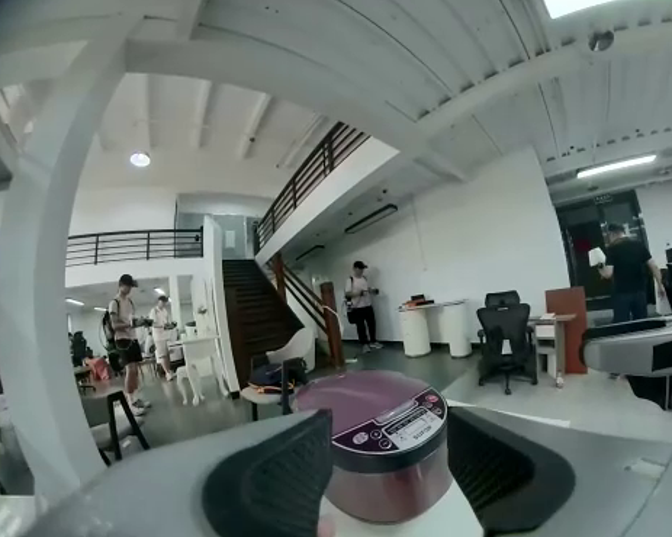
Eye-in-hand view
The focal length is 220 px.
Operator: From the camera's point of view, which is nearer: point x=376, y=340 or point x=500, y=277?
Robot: point x=500, y=277
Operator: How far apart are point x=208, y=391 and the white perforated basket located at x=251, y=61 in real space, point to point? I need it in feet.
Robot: not in this picture
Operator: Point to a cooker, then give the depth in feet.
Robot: x=385, y=447, 0.7 ft
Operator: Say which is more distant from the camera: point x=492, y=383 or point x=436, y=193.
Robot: point x=436, y=193
